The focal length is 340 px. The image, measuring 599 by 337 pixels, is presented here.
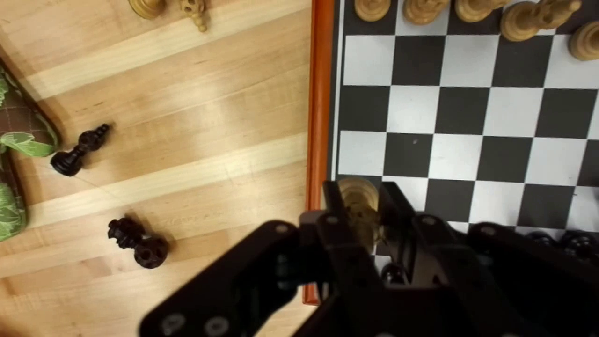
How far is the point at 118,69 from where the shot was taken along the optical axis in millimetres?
343

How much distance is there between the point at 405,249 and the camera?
0.134 m

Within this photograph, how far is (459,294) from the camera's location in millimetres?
84

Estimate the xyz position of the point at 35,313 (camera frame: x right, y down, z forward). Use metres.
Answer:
(-0.339, 0.186, 0.440)

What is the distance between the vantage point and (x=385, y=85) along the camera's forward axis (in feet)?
0.948

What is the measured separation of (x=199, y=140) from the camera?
1.140 ft

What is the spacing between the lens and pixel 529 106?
278mm

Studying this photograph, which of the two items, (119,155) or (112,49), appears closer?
(112,49)

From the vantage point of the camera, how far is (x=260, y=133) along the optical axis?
33.6 cm

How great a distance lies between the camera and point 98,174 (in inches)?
14.78

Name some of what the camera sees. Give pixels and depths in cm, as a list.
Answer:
- board [460,112]: 28.6 cm

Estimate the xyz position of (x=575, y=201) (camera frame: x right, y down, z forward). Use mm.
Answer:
(233, 28, 290)

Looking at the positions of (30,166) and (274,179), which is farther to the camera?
(30,166)

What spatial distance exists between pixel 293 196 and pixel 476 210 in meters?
0.168

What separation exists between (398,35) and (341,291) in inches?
9.76

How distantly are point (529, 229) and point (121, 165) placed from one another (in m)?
0.402

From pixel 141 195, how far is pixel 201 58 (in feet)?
0.535

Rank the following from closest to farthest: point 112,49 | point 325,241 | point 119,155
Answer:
point 325,241 → point 112,49 → point 119,155
